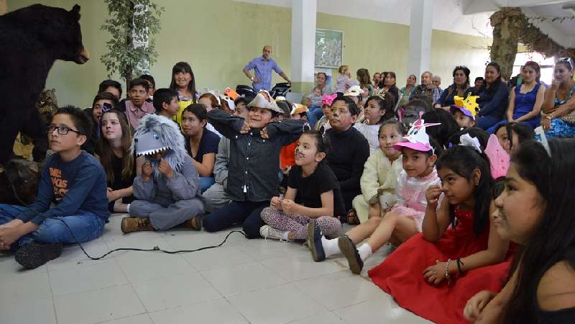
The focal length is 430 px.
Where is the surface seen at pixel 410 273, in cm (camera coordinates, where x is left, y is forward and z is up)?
(-61, 214, -55)

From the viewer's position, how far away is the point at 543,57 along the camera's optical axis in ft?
39.6

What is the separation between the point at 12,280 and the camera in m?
2.28

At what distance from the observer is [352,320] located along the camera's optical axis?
1.92 meters

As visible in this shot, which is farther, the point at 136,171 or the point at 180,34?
the point at 180,34

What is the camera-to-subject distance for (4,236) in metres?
2.44

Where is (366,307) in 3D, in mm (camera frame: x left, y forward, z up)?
(-373, 2035, -680)

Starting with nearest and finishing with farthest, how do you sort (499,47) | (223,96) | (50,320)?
(50,320)
(223,96)
(499,47)

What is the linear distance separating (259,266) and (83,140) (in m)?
1.36

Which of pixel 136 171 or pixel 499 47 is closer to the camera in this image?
pixel 136 171

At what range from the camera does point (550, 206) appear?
1054 mm

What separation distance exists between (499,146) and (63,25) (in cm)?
304

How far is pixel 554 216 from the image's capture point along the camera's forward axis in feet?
3.44

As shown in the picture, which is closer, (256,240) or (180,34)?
(256,240)

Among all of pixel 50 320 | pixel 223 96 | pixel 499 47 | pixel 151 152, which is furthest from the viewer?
pixel 499 47

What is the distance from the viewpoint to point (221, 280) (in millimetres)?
2303

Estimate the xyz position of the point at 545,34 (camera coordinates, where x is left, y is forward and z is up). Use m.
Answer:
(-6.82, 11.44, 3.35)

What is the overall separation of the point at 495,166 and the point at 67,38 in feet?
9.93

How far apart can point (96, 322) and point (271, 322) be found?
0.75 metres

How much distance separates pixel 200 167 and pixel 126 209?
71 centimetres

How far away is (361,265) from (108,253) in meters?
1.52

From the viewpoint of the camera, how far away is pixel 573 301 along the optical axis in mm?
1007

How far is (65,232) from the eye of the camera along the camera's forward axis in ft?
8.50
